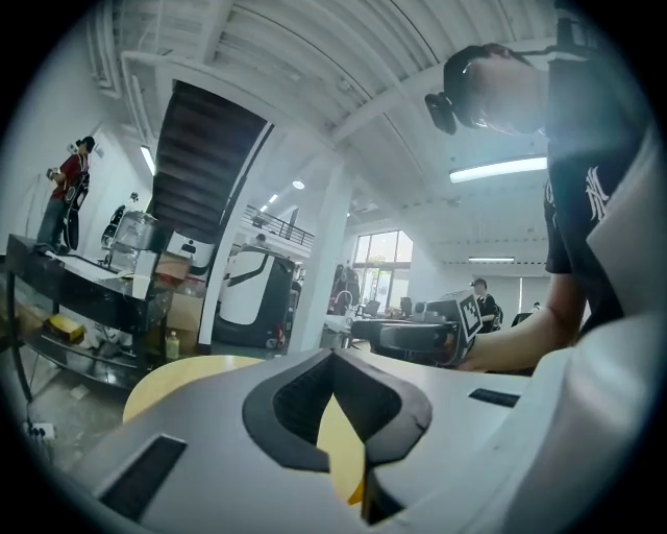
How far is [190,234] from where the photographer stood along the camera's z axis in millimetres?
1411

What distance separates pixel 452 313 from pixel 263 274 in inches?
64.53

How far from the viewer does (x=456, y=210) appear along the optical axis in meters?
2.277

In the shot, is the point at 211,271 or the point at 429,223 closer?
the point at 211,271

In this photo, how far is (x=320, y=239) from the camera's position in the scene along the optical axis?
1600mm

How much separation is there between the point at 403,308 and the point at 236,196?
5539mm

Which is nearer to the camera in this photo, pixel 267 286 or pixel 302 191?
pixel 267 286

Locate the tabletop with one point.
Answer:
(176, 377)

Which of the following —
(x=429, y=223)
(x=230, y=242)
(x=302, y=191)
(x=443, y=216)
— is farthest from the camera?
(x=302, y=191)

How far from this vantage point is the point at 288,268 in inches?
68.23

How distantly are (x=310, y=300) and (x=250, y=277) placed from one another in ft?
2.134

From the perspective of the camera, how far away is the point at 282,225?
7.134 meters

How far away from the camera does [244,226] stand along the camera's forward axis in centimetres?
581.4

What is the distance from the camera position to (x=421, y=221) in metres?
2.982

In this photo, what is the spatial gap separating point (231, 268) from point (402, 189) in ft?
8.754

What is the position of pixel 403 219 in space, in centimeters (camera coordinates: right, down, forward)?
(136.4, -88.2, 280.6)

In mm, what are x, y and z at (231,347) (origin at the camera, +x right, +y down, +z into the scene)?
(-974, 798, 1266)

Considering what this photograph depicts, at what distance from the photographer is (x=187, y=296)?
93.2cm
